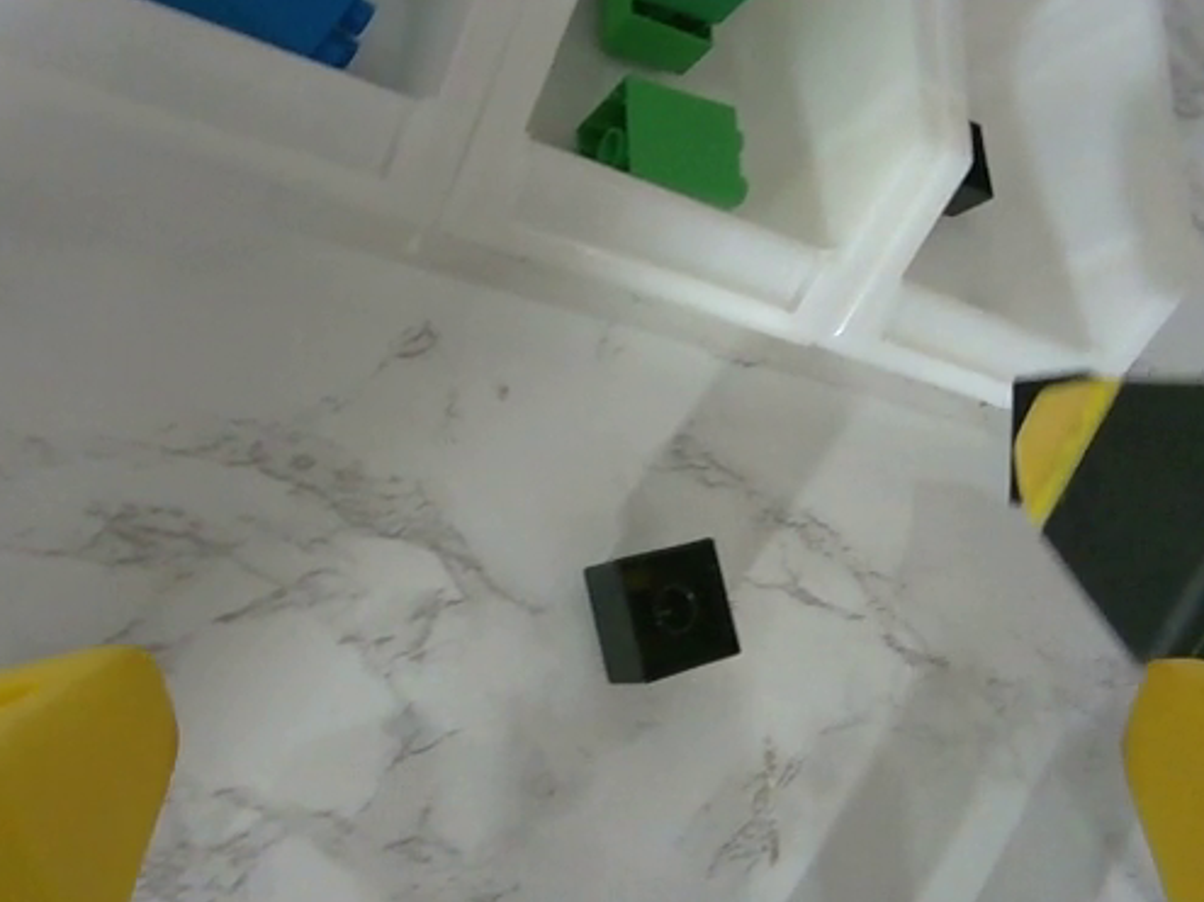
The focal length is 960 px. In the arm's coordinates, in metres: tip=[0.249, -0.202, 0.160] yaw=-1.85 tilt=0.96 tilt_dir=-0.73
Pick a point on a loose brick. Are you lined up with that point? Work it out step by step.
Loose brick: pixel (665, 611)
Going straight down, the gripper lands at: (304, 707)
Error right in the image: about 0.082 m
Error up in the image: about 0.026 m
Image right, in the arm's axes = (cos(yaw), sin(yaw)) = (cos(-1.85), sin(-1.85)) = (-0.276, -0.961)
Image up, in the arm's axes = (-sin(yaw), cos(yaw)) = (0.961, -0.276)
Move = error right * image right + error up * image up = 0.082 * (-0.276, -0.961) + 0.026 * (0.961, -0.276) = (0.002, -0.086) m
New position = tip + move = (0.249, -0.202) + (0.002, -0.086) = (0.251, -0.288) m
Distance to move = sqrt(0.002^2 + (-0.086)^2) = 0.086 m
Lined up (within 0.02 m)? 0.086 >= 0.02, so no
